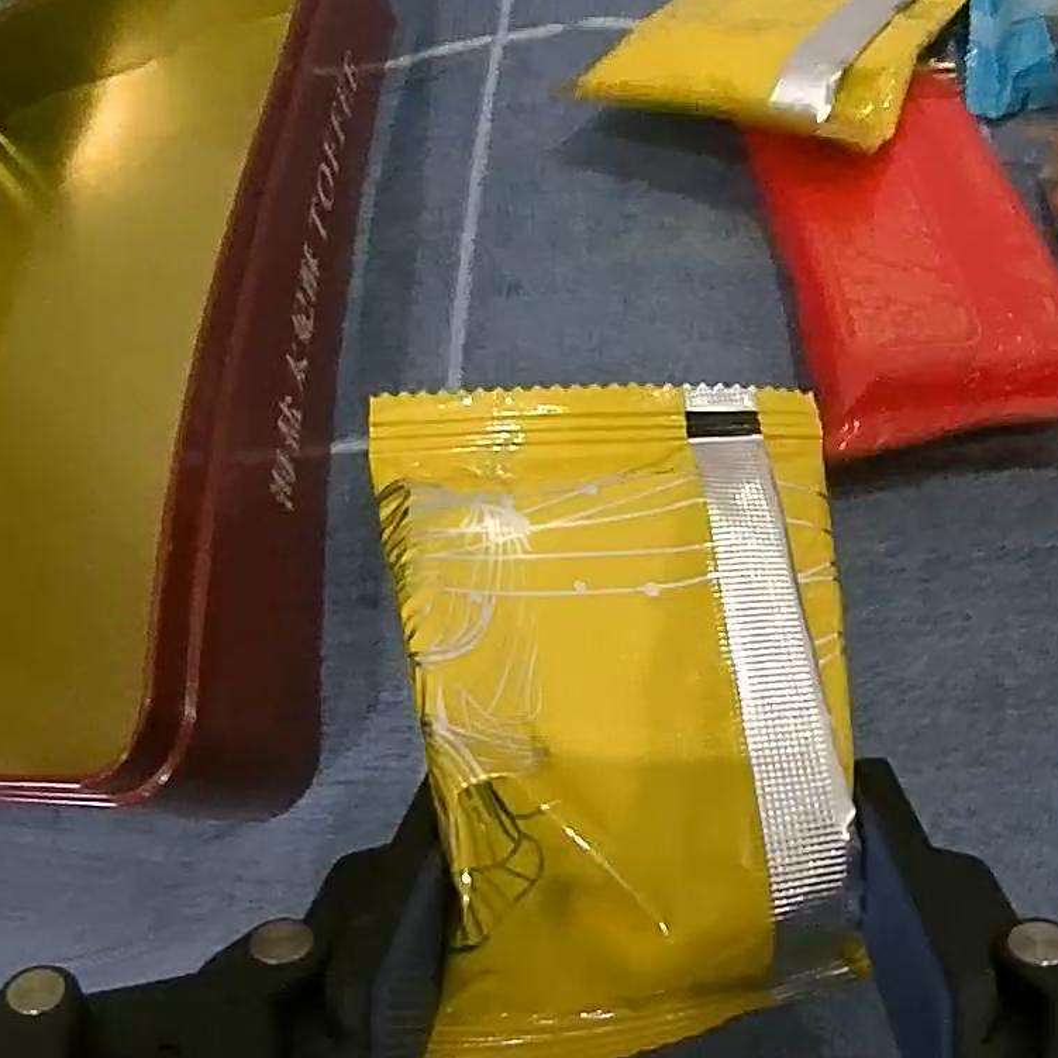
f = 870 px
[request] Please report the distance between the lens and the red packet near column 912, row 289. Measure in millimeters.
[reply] Approximately 157 millimeters.
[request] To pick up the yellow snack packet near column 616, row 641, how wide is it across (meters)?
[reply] It measures about 0.054 meters.
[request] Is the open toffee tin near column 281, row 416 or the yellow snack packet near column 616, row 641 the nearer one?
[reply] The yellow snack packet, by the look of it.
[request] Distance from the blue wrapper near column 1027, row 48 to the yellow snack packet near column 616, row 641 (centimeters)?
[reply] They're about 17.9 centimeters apart.
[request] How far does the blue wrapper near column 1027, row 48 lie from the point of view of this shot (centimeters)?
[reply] Close to 17.5 centimeters.
